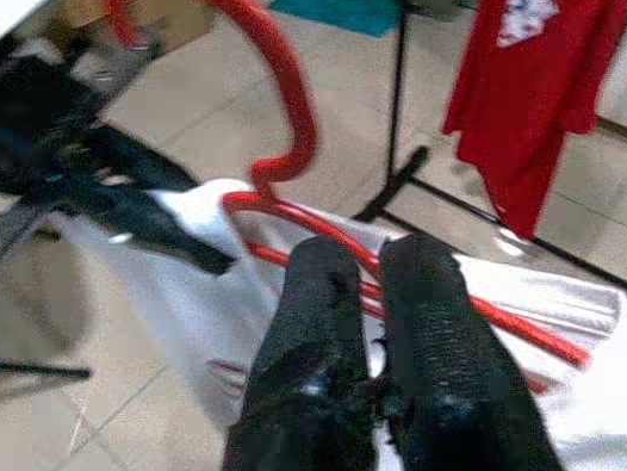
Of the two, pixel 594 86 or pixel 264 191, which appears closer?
pixel 264 191

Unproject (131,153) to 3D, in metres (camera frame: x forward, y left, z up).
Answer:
(0.211, 0.079, 0.036)

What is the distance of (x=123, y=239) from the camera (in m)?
0.201

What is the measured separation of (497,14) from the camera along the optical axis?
75.4 cm

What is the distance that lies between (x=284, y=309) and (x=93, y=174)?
163mm

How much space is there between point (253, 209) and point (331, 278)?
0.404ft

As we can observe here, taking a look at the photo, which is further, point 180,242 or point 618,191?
point 618,191

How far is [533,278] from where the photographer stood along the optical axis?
17.7 cm

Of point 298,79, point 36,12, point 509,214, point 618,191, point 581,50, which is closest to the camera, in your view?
point 298,79

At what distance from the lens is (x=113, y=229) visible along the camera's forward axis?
0.199 metres

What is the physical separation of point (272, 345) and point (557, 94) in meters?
0.658

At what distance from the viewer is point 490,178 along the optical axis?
0.881 m

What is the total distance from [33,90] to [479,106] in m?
0.814

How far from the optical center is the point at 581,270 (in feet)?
3.305

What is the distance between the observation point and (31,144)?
18.3cm

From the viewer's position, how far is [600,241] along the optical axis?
1.050 m

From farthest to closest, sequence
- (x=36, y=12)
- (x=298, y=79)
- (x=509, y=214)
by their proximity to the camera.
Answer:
(x=509, y=214) > (x=36, y=12) > (x=298, y=79)

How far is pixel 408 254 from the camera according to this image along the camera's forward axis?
0.081 m

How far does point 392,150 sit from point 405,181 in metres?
0.156

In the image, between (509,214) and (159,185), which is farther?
(509,214)

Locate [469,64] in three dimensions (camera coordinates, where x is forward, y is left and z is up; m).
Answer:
(0.871, -0.291, 0.319)

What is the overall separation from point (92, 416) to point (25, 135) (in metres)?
0.906

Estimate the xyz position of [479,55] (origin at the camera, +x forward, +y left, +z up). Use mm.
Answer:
(833, -298, 323)
